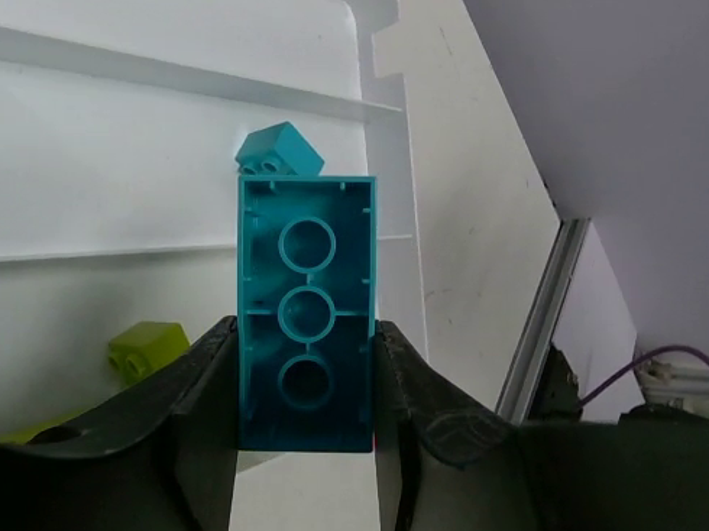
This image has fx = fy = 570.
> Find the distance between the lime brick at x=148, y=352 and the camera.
Roughly 8.8 inches.
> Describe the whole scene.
A long teal toy brick is between two dark gripper fingers, with its hollow underside facing the camera. Below it is a white tray with raised dividers, holding a smaller teal brick and a lime-green brick. To the right are a pale surface, a metallic strip and a purple cable.
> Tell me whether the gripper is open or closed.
Closed around a brick
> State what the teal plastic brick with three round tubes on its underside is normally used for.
Building toy models
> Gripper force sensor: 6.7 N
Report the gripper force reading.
6.7 N
